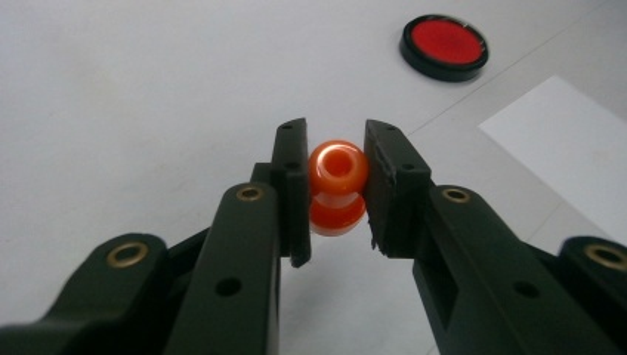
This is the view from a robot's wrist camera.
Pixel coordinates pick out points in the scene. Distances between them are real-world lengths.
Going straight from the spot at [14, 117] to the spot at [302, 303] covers 20.1 centimeters.
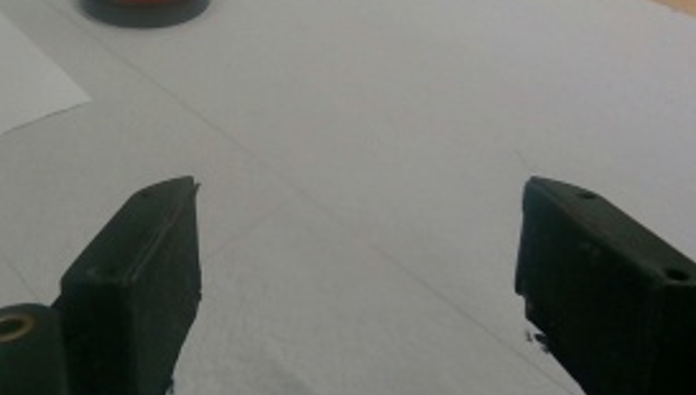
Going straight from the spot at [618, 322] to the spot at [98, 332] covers 6.7 centimeters.
